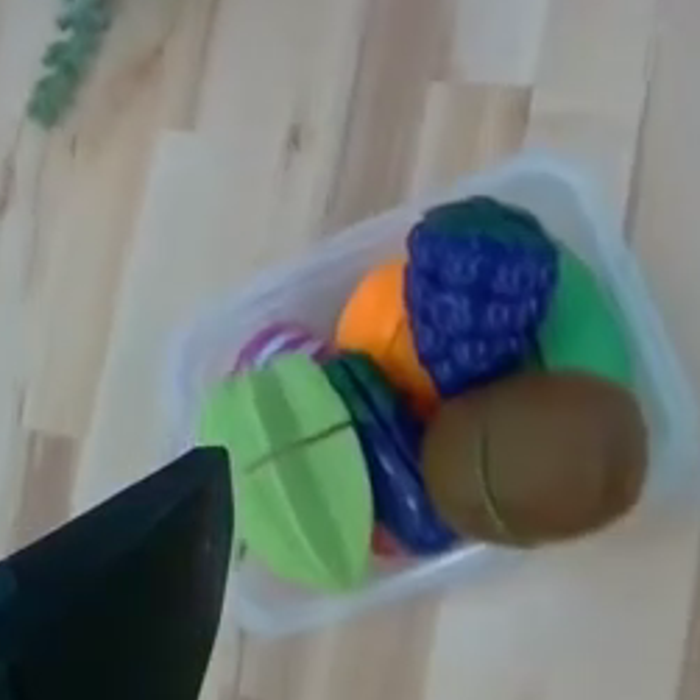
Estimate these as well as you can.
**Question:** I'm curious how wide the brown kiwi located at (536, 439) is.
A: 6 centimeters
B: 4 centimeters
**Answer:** A

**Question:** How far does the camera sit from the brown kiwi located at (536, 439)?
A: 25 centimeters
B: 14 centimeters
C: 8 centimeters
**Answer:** A

